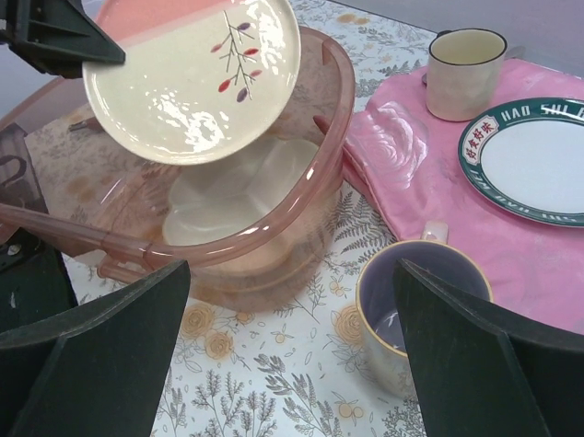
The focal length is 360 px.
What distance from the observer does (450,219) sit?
377 mm

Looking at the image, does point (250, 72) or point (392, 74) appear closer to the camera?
point (250, 72)

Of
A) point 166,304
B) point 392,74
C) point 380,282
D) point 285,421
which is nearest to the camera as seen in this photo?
point 166,304

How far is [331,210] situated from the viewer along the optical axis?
404 millimetres

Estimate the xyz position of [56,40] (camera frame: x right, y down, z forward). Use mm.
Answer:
(-218, -166, 334)

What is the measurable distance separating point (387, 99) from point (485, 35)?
0.139m

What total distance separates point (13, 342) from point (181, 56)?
338 millimetres

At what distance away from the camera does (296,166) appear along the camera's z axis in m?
0.448

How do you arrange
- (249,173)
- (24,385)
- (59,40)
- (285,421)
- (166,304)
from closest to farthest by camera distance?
1. (24,385)
2. (166,304)
3. (285,421)
4. (59,40)
5. (249,173)

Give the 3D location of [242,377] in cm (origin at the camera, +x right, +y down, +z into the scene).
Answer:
(-4.7, 15.1, 34.1)

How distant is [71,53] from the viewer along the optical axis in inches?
13.07

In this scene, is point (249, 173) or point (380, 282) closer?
point (380, 282)

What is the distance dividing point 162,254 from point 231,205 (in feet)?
0.548

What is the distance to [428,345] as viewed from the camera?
4.28 inches

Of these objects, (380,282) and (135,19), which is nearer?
(380,282)

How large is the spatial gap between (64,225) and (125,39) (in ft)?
0.629

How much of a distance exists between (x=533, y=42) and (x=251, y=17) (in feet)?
1.478

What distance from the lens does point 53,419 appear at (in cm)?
6.7

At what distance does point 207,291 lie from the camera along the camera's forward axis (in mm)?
385

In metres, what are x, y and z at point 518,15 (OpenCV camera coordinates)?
(0.338, -0.304, 0.537)

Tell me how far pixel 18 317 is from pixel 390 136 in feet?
1.723

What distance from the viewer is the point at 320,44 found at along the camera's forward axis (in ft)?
1.256

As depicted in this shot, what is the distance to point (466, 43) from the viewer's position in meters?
0.461
